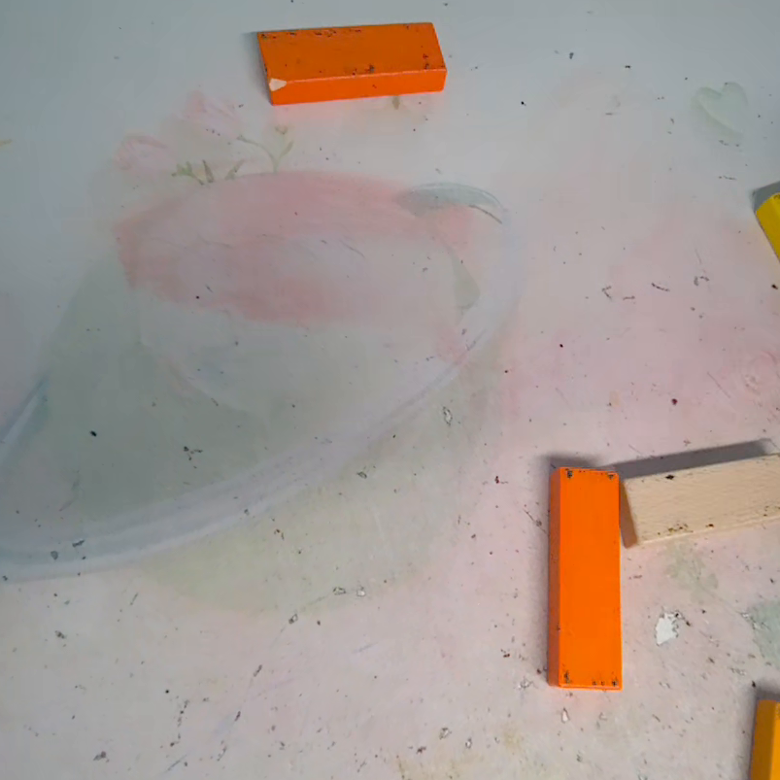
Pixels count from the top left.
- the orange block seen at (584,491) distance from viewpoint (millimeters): 291
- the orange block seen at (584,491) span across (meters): 0.03
